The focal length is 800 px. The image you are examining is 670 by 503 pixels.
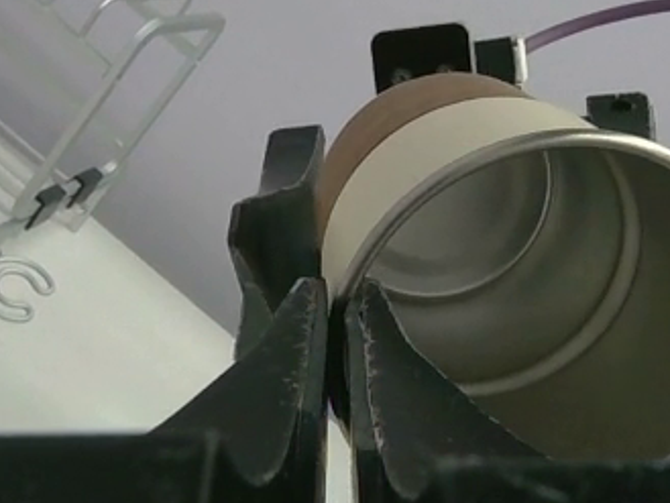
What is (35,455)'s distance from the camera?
3.4cm

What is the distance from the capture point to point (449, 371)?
183 millimetres

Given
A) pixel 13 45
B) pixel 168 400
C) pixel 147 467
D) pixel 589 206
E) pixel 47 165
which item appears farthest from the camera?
pixel 13 45

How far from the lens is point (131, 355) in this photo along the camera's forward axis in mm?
637

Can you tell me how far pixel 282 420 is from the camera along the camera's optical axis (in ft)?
0.27

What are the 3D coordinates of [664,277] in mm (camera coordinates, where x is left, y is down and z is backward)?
(-68, 5, -165)

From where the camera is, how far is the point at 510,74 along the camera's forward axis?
1.055 ft

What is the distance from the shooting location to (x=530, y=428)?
0.17 meters

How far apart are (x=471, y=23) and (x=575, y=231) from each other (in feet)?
1.81

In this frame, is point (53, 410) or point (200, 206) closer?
point (53, 410)

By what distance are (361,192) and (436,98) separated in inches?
1.21

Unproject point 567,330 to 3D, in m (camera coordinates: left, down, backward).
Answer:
(-0.053, 0.018, -0.182)

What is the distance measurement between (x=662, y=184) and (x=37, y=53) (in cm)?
72.2

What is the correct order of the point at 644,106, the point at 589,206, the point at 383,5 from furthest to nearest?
1. the point at 383,5
2. the point at 644,106
3. the point at 589,206

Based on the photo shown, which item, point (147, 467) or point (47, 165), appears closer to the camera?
point (147, 467)

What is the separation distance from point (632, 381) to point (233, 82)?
625 millimetres

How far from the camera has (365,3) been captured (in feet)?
2.30

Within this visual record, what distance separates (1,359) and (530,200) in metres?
0.45

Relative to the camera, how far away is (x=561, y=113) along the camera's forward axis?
0.14 metres

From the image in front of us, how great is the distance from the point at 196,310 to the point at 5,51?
31.5 cm

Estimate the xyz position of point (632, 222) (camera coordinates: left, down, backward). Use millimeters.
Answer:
(-64, -6, -171)

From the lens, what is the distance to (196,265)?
807mm

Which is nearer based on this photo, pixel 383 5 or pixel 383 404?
pixel 383 404
